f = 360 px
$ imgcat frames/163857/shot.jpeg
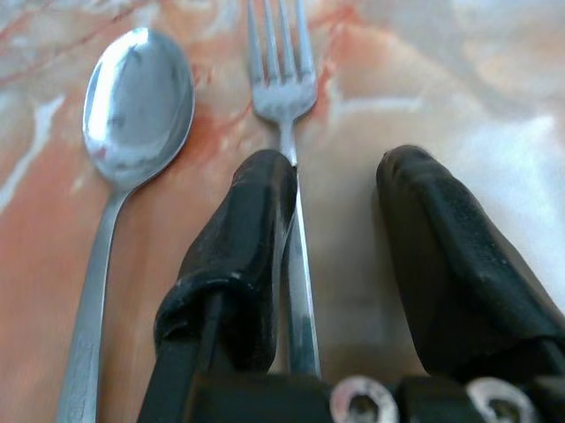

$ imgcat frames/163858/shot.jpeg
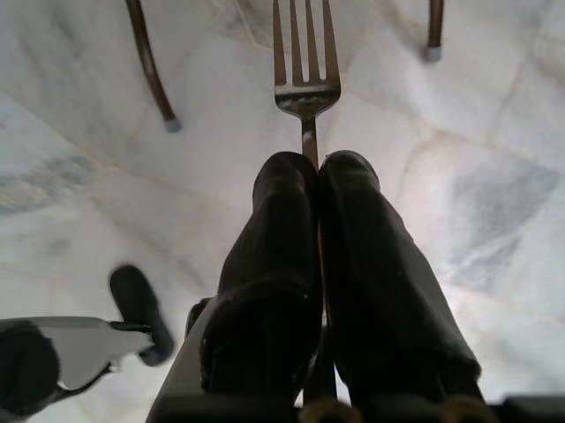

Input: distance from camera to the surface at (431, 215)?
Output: Depth: 58.3 cm.
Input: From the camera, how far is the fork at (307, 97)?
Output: I'd estimate 11.7 cm.
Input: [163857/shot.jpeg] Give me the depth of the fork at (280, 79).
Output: Estimated at 12.6 cm.
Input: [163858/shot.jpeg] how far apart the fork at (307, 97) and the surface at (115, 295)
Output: It comes to 55.3 cm.
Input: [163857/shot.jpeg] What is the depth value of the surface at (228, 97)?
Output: About 12.9 cm from the camera.
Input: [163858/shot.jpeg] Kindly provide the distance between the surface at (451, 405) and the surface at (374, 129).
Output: About 55.9 cm.
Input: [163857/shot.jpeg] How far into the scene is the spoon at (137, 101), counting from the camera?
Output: Depth: 12.1 cm.
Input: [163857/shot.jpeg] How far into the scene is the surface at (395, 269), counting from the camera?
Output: It's about 8.6 cm away.
